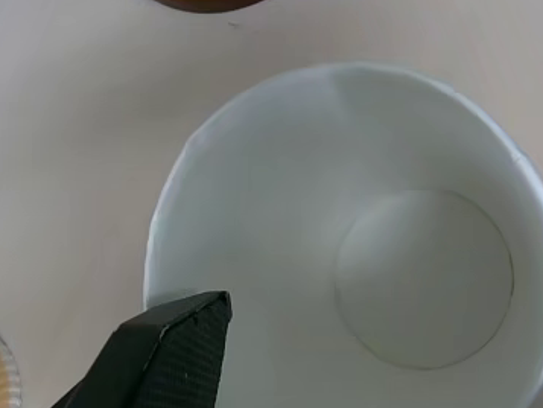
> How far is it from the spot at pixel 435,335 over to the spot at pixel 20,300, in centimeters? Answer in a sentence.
They're about 16.7 centimetres apart.
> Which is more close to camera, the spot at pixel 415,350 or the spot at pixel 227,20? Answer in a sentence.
I'd say the spot at pixel 415,350.
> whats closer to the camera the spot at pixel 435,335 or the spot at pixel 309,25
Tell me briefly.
Looks like the spot at pixel 435,335.
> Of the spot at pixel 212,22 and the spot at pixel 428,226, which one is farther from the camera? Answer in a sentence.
The spot at pixel 212,22 is farther.
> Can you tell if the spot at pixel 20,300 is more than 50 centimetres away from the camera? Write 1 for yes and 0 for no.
0
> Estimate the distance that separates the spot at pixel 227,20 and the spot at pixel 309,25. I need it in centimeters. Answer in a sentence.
I get 3.0 centimetres.
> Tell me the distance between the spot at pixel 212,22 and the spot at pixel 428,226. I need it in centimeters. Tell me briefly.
Estimated: 10.6 centimetres.
